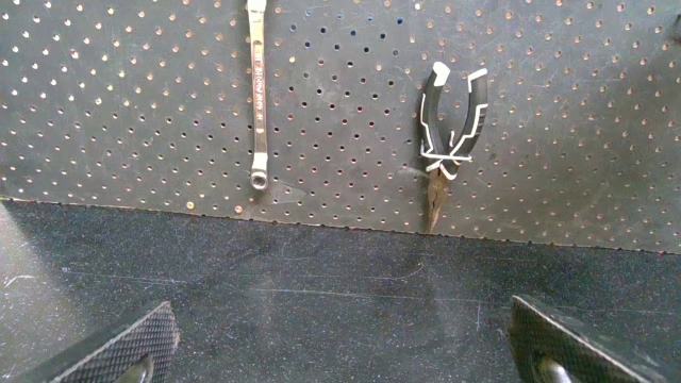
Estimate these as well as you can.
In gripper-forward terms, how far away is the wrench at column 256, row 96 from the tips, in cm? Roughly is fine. 24 cm
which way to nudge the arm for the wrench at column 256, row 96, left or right left
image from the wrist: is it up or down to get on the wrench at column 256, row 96 up
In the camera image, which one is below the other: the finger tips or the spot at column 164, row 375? the spot at column 164, row 375
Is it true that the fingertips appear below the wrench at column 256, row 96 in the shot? yes
